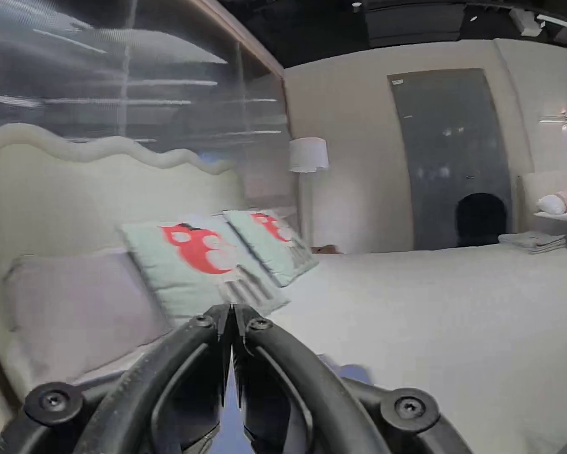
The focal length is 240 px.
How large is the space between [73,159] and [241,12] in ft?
11.630

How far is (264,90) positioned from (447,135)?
225.1 centimetres

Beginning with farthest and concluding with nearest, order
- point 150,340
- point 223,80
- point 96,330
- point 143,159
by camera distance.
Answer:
point 223,80
point 143,159
point 150,340
point 96,330

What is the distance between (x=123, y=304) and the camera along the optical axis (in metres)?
0.459

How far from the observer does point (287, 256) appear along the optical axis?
104.7 cm

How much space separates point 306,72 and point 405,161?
1752mm

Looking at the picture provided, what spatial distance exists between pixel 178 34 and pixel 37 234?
1.496 meters

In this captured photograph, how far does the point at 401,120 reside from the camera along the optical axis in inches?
101.71

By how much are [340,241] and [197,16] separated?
279.8 centimetres

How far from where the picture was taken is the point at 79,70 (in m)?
0.594

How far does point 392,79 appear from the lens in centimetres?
252.9

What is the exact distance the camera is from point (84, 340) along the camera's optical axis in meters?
0.352

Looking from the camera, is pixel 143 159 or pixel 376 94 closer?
pixel 143 159

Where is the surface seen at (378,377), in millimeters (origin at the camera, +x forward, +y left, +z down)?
(383, -186, 277)

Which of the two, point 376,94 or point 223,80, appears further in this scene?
point 376,94

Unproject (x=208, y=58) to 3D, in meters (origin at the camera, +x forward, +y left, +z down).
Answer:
(1.458, 0.517, -1.255)

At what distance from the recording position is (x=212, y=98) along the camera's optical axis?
1478 millimetres

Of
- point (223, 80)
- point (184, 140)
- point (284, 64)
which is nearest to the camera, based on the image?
point (184, 140)

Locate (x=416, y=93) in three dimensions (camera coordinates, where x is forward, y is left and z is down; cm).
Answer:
(245.8, -171.8, -155.5)

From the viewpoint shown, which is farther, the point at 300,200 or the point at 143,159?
the point at 300,200

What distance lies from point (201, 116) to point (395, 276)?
138.7 centimetres

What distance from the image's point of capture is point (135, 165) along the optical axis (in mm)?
853

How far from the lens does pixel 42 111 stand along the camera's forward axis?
47.5 cm
